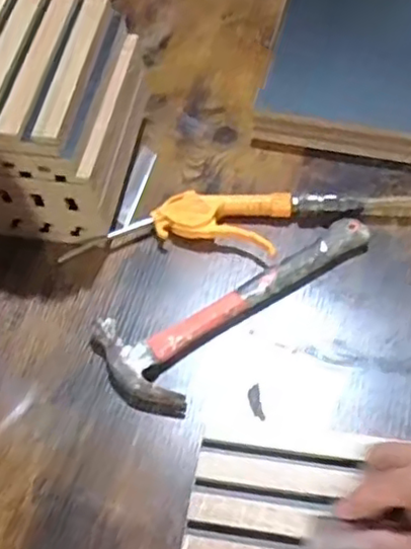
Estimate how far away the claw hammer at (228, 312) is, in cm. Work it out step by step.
Opposite edges: (92, 348), (371, 234)
True size across the line of sight ~ 26.9 cm
Size in the image = sqrt((371 - 92)**2 + (348 - 234)**2) = 301 px
Focal length ~ 670 px
Depth = focal length * true size / size in the image = 670 * 26.9 / 301 = 59.9 cm
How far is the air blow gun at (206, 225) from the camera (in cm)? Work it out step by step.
Opposite edges: (57, 262), (365, 201)
True size across the line of sight ~ 30.2 cm
Size in the image = sqrt((365 - 57)**2 + (262 - 201)**2) = 314 px
Depth = focal length * true size / size in the image = 670 * 30.2 / 314 = 64.4 cm
